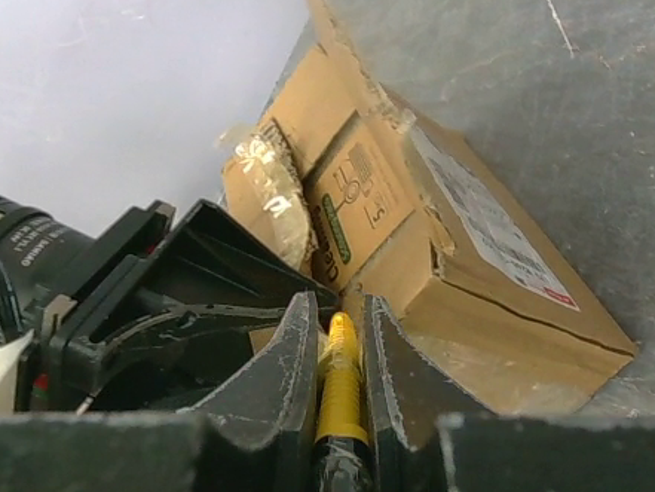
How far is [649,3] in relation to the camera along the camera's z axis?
0.322m

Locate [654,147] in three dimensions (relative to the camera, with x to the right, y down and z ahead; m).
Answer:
(0.173, -0.052, 0.296)

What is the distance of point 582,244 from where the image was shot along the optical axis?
12.32 inches

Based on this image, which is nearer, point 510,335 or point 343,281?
point 510,335

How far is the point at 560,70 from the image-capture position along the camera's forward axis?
360 millimetres

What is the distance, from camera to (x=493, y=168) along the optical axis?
381mm

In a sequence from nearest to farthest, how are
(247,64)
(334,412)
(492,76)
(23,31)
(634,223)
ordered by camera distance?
(334,412), (634,223), (492,76), (23,31), (247,64)

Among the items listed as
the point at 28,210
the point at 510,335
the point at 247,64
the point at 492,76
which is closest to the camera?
the point at 510,335

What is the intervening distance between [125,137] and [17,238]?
1.675ft

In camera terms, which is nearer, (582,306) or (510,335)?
(510,335)

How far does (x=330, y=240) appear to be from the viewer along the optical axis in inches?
11.21

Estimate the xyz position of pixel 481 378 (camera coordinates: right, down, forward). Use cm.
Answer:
(6.6, 5.6, 24.7)

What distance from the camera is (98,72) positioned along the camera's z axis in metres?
0.673

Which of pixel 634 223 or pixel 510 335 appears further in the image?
pixel 634 223

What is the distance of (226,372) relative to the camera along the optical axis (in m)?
0.282

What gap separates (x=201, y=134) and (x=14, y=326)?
0.560 m

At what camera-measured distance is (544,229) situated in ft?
1.101

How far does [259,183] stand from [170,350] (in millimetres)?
107

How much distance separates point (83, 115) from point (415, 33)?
407mm

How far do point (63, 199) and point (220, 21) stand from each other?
0.947 ft

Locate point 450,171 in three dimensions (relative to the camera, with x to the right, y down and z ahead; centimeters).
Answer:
(6.3, -3.8, 29.4)

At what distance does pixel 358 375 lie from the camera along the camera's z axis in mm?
109
